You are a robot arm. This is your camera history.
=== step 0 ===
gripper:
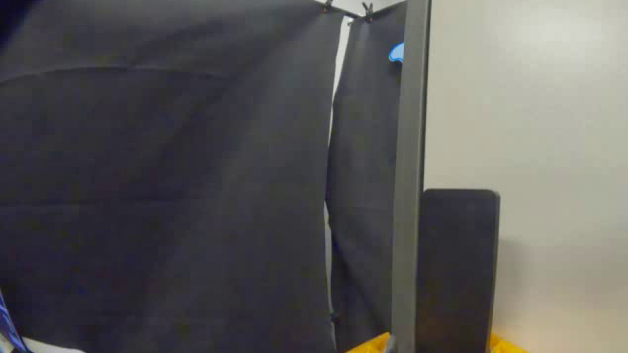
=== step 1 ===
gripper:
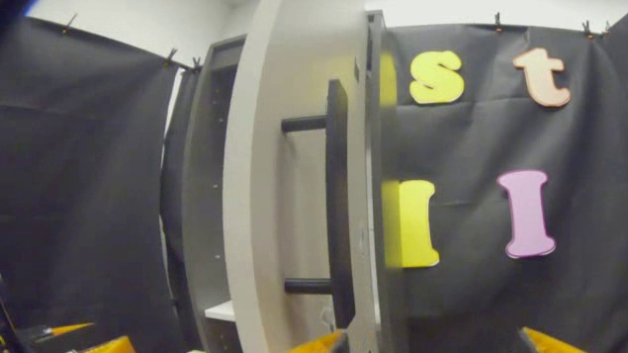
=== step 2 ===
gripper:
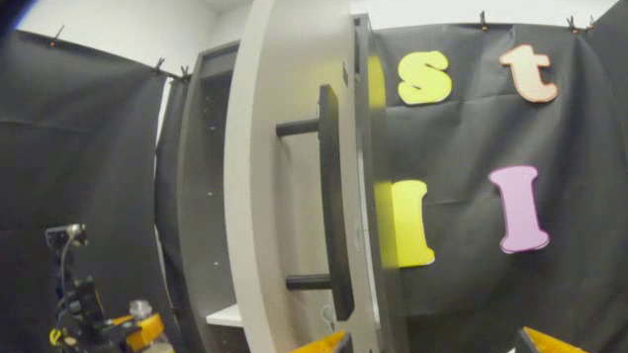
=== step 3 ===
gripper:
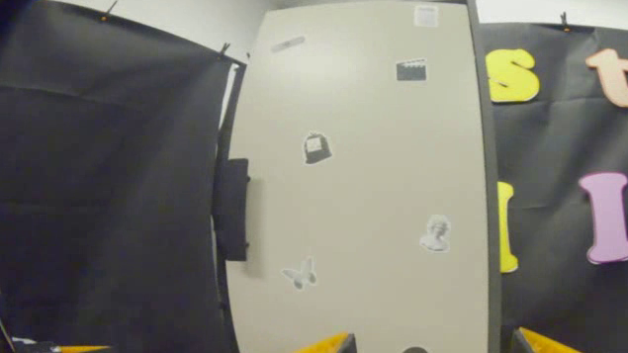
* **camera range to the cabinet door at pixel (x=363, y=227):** 0.401 m
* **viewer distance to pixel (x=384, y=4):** 0.488 m
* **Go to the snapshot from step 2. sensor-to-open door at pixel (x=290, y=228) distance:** 0.196 m
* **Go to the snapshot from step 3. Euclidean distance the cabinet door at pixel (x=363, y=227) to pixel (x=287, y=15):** 0.452 m
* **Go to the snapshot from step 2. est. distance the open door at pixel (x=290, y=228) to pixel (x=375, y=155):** 0.386 m
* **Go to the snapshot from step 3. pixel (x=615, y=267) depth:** 0.537 m
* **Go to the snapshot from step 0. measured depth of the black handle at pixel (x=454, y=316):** 0.095 m
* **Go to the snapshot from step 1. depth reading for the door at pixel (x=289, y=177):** 0.189 m
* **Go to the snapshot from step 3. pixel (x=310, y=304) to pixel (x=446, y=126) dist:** 0.333 m
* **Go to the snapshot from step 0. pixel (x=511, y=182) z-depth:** 0.106 m
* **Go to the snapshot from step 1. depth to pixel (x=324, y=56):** 0.274 m
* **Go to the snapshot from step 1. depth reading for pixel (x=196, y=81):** 1.263 m
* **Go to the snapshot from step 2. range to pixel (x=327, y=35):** 0.338 m
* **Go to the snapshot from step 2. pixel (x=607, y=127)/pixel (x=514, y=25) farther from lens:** pixel (x=514, y=25)
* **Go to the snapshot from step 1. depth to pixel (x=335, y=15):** 0.309 m
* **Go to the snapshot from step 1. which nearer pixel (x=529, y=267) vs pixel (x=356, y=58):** pixel (x=356, y=58)
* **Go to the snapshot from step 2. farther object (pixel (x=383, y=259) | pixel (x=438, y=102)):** pixel (x=438, y=102)
